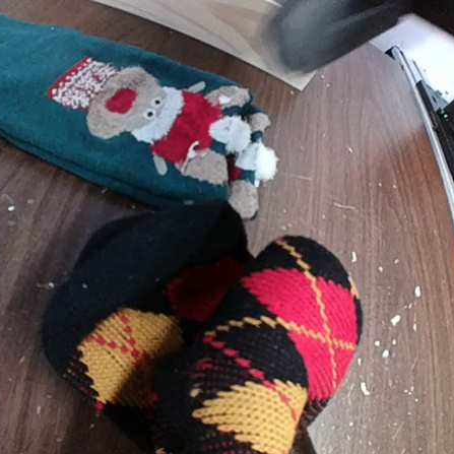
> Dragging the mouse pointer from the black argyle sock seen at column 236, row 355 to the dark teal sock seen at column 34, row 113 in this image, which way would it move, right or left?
left
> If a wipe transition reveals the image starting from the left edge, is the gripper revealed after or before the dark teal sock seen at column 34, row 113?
after
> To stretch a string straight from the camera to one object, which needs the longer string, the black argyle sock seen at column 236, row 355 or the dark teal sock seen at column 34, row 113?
the dark teal sock
